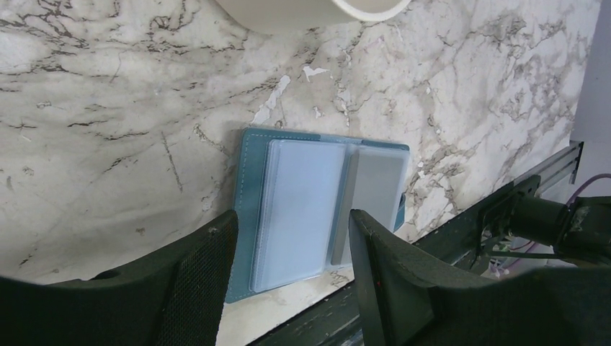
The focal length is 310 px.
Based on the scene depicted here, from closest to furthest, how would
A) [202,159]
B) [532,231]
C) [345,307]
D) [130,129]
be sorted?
1. [130,129]
2. [202,159]
3. [345,307]
4. [532,231]

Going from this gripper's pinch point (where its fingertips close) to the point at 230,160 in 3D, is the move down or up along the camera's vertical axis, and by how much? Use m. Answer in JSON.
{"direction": "up", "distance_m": 0.028}

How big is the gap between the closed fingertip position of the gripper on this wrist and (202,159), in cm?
5.8

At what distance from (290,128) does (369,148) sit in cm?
6.6

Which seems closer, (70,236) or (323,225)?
(70,236)

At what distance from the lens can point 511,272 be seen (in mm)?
532

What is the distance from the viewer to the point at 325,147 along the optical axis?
0.648 feet

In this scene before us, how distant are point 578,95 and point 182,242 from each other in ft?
2.374

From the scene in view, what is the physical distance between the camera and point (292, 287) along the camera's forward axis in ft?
0.754

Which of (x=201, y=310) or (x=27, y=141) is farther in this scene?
(x=27, y=141)

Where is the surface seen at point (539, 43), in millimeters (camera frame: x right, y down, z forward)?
(297, -172, 398)

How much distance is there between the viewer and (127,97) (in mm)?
137

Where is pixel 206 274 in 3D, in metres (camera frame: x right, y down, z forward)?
(-0.032, 0.031, 0.099)

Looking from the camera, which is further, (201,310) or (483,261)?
(483,261)

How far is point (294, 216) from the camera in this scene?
19.6cm

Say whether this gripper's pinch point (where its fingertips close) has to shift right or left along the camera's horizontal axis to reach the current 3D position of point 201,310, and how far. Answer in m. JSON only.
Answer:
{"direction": "left", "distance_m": 0.026}

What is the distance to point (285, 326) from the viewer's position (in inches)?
9.33

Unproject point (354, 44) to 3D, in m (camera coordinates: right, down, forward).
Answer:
(0.031, -0.089, 0.210)

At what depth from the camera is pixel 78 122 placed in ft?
0.421

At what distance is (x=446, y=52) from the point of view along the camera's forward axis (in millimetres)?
277

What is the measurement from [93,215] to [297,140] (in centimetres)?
11.0

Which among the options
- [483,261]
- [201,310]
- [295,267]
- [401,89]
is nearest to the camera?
[201,310]

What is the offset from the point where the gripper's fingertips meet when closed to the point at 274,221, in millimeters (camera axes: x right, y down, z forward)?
(-13, 8, 38)

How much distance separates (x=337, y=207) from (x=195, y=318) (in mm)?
143

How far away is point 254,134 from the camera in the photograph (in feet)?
0.545

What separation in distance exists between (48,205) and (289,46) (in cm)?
14.0

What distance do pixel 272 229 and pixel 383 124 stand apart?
125mm
